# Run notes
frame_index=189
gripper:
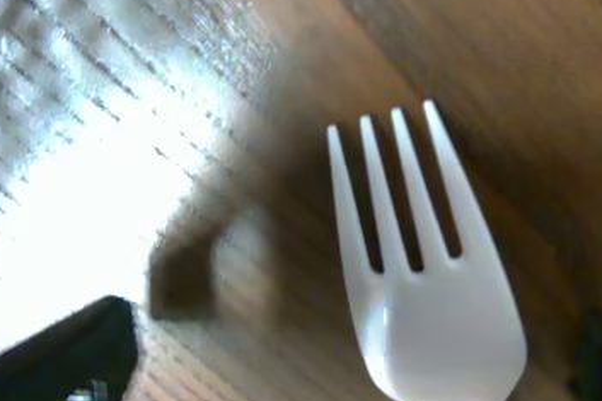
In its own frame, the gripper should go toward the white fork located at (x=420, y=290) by 1.2 cm to the right and 0.9 cm up.
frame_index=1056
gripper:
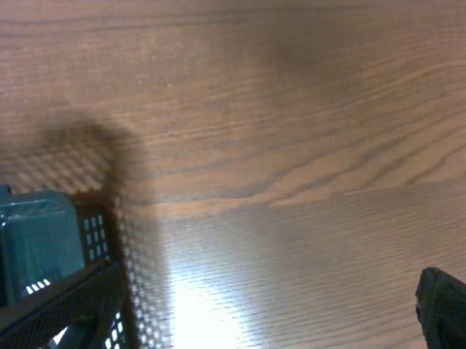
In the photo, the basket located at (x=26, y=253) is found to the left of the gripper.
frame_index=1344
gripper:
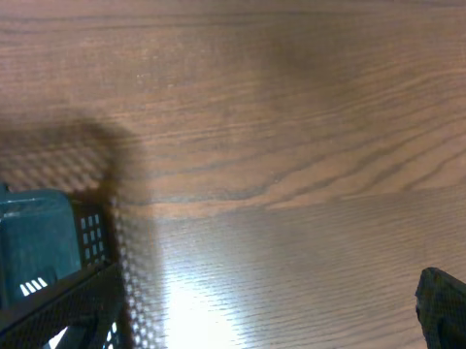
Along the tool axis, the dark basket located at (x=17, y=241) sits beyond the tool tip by 16.6 cm.
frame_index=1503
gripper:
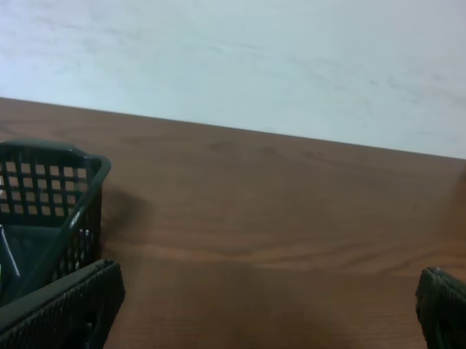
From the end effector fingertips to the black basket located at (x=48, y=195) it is 30.5 cm.
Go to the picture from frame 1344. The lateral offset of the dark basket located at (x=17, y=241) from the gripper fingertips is 23.5 cm to the left.
